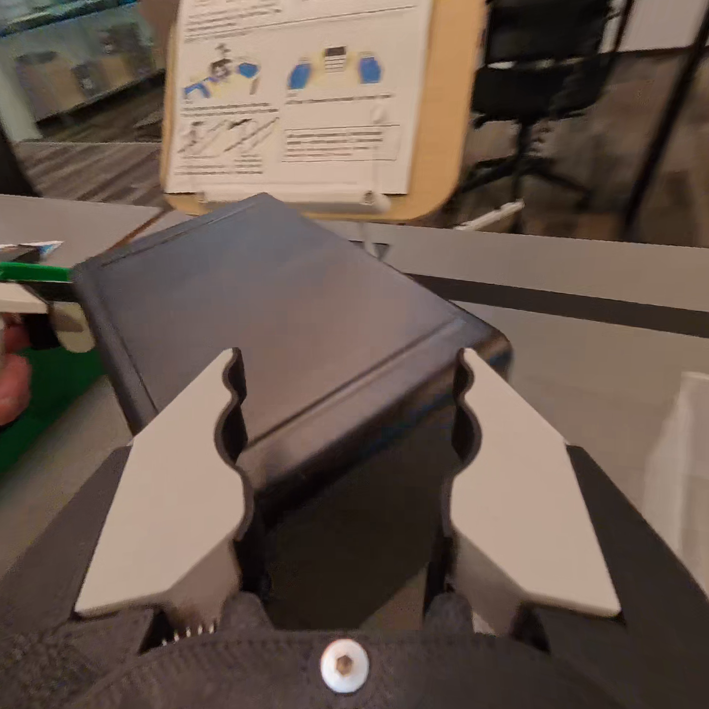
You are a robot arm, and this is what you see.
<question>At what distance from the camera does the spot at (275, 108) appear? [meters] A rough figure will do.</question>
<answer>0.45 m</answer>
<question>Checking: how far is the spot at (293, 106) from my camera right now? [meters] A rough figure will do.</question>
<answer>0.44 m</answer>
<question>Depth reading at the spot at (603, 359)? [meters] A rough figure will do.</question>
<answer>0.45 m</answer>
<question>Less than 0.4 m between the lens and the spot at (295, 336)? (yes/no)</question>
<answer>yes</answer>
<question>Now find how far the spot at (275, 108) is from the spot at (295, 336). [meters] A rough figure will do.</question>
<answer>0.35 m</answer>
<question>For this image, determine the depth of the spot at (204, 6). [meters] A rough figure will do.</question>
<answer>0.48 m</answer>
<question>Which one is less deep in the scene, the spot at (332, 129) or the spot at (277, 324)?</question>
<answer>the spot at (277, 324)</answer>
